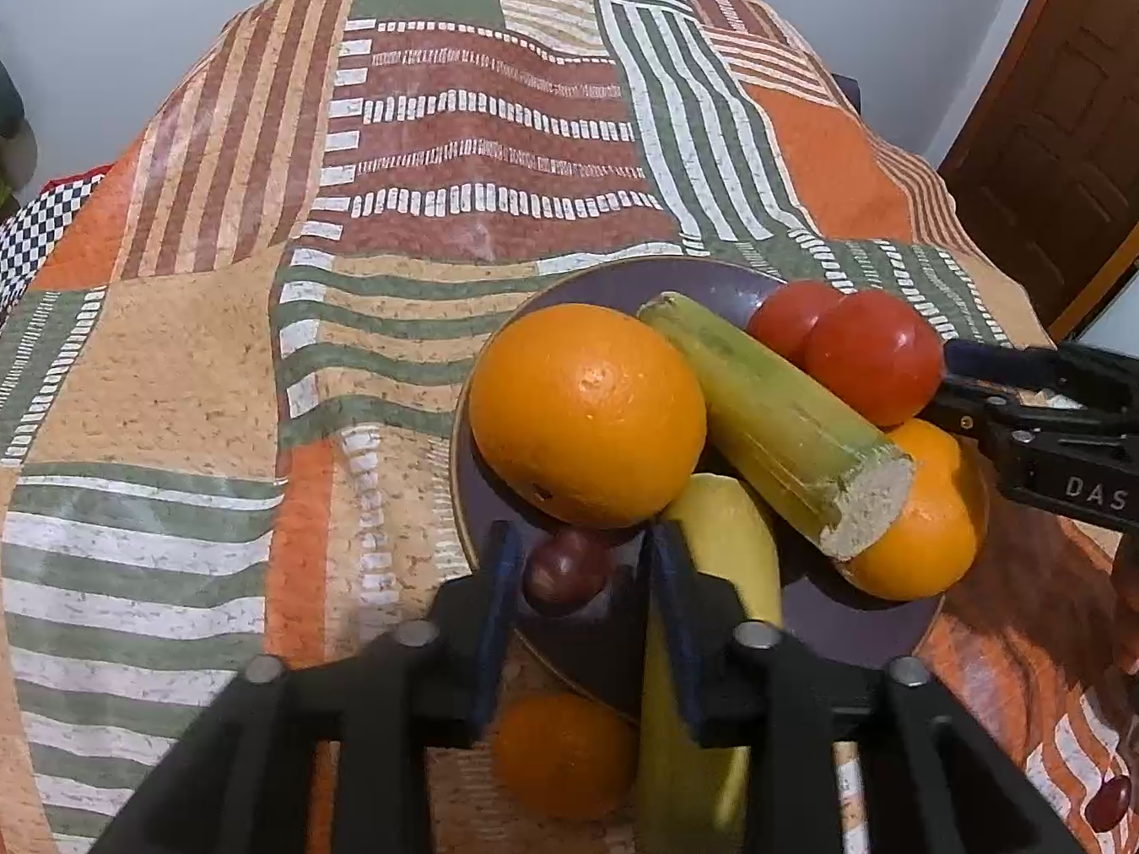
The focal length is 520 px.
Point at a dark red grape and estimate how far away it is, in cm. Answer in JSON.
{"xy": [568, 570], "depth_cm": 12.6}
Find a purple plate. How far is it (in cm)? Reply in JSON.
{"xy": [631, 272], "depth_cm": 21.6}
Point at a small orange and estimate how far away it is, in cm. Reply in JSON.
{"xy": [564, 755], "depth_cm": 10.2}
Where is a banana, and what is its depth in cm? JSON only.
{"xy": [731, 543], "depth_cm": 13.1}
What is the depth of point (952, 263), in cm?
29.5
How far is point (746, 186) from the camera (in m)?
0.306
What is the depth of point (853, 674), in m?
0.066
